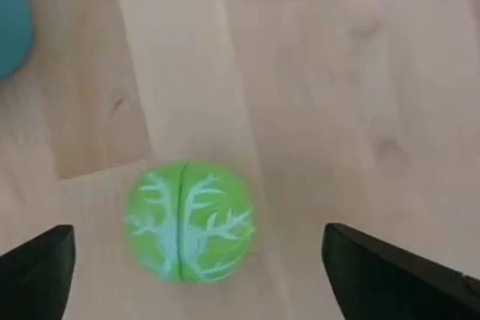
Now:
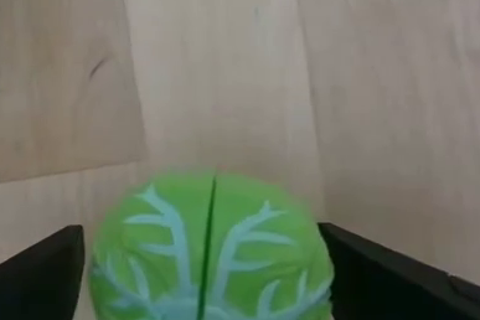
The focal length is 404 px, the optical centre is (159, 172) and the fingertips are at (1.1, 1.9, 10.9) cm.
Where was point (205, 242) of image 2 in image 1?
[179, 195]
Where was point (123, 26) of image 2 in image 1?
[131, 78]
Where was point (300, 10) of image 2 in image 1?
[237, 55]
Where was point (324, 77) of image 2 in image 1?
[254, 96]
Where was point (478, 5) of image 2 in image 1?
[344, 45]
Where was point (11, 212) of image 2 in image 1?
[73, 195]
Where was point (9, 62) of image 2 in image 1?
[64, 106]
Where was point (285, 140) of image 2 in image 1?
[235, 135]
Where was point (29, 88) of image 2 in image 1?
[77, 121]
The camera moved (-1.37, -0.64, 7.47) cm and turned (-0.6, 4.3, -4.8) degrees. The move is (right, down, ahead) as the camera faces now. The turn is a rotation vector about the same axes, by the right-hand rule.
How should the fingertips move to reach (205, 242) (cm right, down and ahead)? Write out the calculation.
Same point in image 1: (179, 195)
Lens distortion: small
Corrected for the turn = (179, 195) rotated by (0.6, -4.3, 4.8) degrees = (147, 191)
Parallax in x = 147 − 205 = -58 px
Pixels from centre = 147 − 159 = -12 px
Depth = (focal length × move right − pixels from centre × move ahead) / parallax = (404 × (-1.37) − (-12) × 7.47) / (-58) = (-553.48 − (-89.64)) / (-58) = -463.84 / (-58) = 8.0 cm
Right of the camera = (x − centre x) × depth / focal length = (205 − 159) × 8.0 / 404 = 0.9 cm
Down from the camera = (y − centre y) × depth / focal length = (242 − 172) × 8.0 / 404 = 1.4 cm
Offset = (right, down, depth) − fingertips = (0.9, 1.4, 8.0) − (1.1, 1.9, 10.9) = (-0.2, -0.5, -2.9) cm
Would closing now pinch that exact spot? maybe
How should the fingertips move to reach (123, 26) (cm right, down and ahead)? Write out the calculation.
Same point in image 1: (131, 78)
Lens distortion: small
Corrected for the turn = (131, 78) rotated by (0.6, -4.3, 4.8) degrees = (108, 70)
Parallax in y = 70 − 26 = 44 px
Pixels from centre = 70 − 172 = -102 px
Depth = (focal length × move down − pixels from centre × move ahead) / parallax = (404 × (-0.64) − (-102) × 7.47) / 44 = (-258.56 − (-761.94)) / 44 = 503.38 / 44 = 11.4 cm
Right of the camera = (x − centre x) × depth / focal length = (123 − 159) × 11.4 / 404 = -1.0 cm
Down from the camera = (y − centre y) × depth / focal length = (26 − 172) × 11.4 / 404 = -4.1 cm
Offset = (right, down, depth) − fingertips = (-1.0, -4.1, 11.4) − (1.1, 1.9, 10.9) = (-2.1, -6.0, 0.5) cm
Would closing now pinch that exact spot? no
